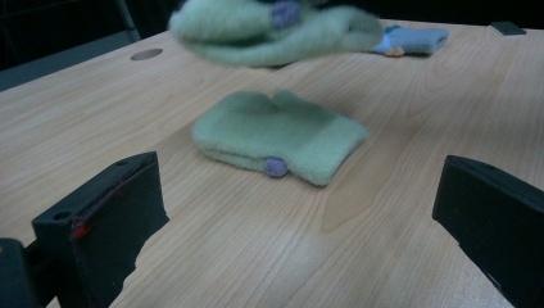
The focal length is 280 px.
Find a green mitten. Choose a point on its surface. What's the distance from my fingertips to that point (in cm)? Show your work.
Where the fingertips would meet: pixel (295, 172), depth ≈ 11.4 cm
Green mitten: pixel (276, 135), depth ≈ 19.0 cm
Ahead = object depth - fingertip depth = 19.0 - 11.4 = 7.6 cm
Right of the fingertips ≈ -0.7 cm
Down from the fingertips ≈ -2.0 cm
Straight-line distance = √(ahead² + right² + down²) = √(7.6² + (-0.7)² + (-2.0)²) = 7.9 cm
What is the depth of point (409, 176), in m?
0.17
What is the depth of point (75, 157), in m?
0.23
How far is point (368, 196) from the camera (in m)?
0.16
